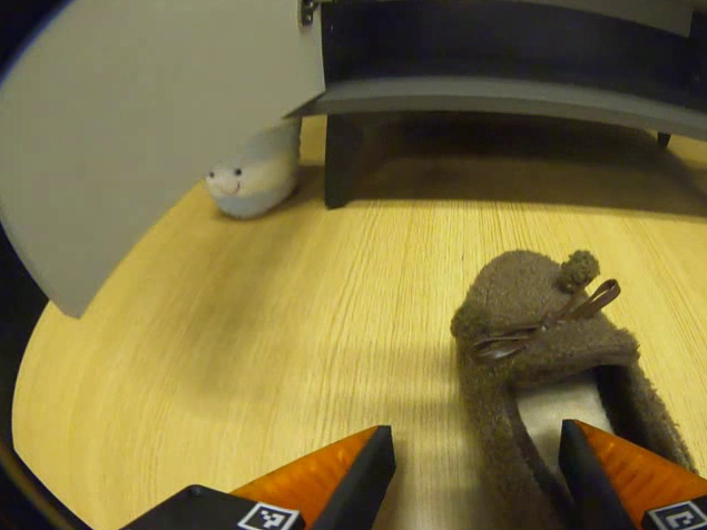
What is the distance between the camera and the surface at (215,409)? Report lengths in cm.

Roughly 20.1 cm.

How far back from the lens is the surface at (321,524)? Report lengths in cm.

The surface at (321,524) sits about 7.6 cm away.

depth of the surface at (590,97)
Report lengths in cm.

Its depth is about 21.9 cm.

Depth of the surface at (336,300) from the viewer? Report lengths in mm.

251 mm, roughly.

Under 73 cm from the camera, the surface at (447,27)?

yes

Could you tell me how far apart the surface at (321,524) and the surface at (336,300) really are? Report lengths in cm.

About 18.3 cm, straight-line.

